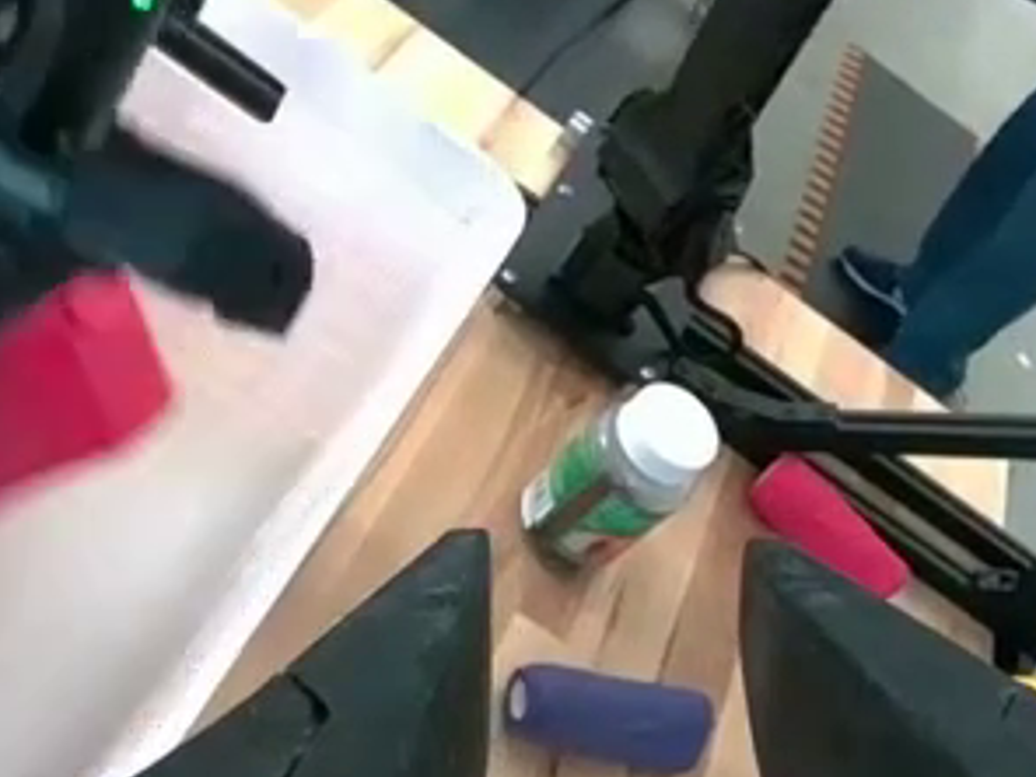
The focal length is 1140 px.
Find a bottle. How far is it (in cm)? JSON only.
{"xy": [628, 470], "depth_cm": 57.1}
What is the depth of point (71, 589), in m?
0.493
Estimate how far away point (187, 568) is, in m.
0.521
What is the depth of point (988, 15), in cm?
371.9
